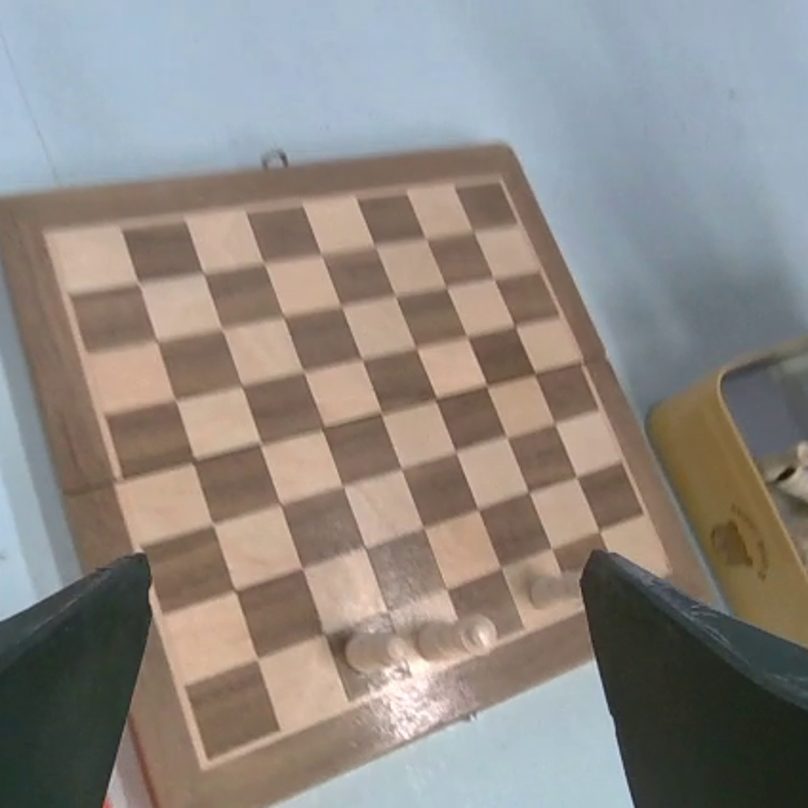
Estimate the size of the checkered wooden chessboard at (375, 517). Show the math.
Actual span ≈ 28.0 cm
Edge pixels: (271, 171), (437, 724)
Span in the image = √((437 − 271)² + (724 − 171)²) = 577 px
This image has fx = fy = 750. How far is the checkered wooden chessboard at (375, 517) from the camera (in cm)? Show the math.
Depth = focal length × actual span ÷ span in the image = 750 × 28.0 ÷ 577 = 36.4 cm
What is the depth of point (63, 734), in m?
0.11
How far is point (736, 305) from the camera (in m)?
0.50
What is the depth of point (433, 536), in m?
0.35
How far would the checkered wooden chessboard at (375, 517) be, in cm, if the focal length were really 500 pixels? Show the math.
Depth = focal length × actual span ÷ span in the image = 500 × 28.0 ÷ 577 = 24.3 cm
